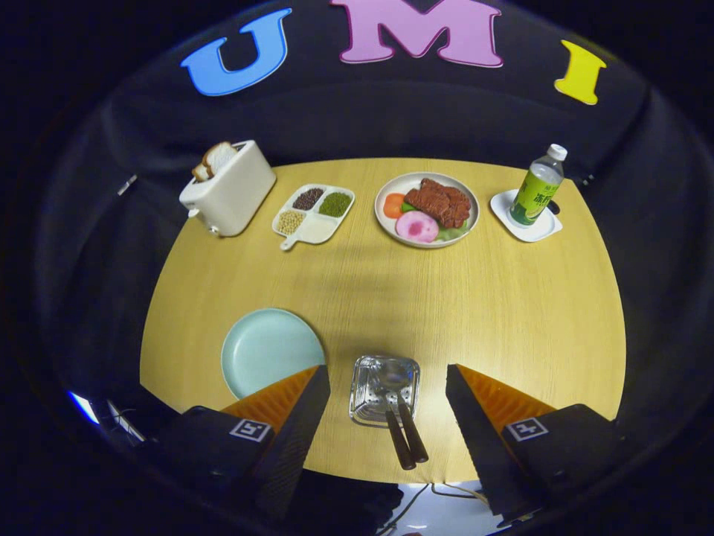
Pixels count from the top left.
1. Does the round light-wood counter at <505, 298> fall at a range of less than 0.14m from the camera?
no
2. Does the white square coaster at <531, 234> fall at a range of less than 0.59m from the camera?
yes
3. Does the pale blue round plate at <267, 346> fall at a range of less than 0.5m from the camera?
yes
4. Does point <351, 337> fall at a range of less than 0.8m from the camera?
yes
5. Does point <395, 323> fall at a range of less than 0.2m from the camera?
no
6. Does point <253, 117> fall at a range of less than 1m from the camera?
yes
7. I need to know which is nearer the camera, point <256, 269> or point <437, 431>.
point <437, 431>
